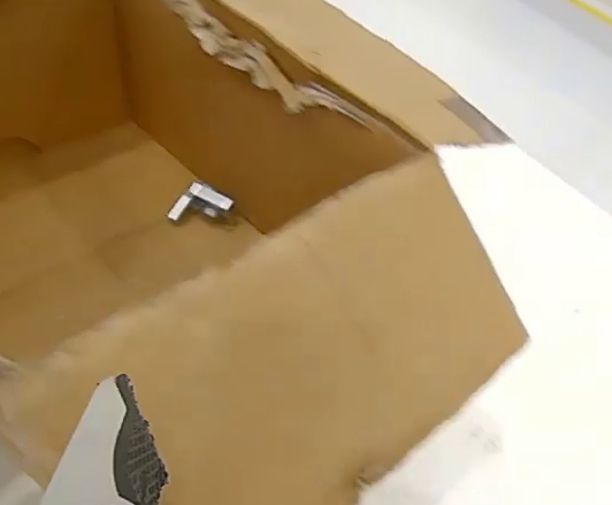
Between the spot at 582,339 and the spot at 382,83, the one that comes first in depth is the spot at 382,83.
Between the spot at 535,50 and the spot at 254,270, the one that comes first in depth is the spot at 254,270.
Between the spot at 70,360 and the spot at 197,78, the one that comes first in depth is the spot at 70,360.
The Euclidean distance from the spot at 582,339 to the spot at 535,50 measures 207.9 centimeters.
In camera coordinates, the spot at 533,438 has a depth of 36.6 centimeters.
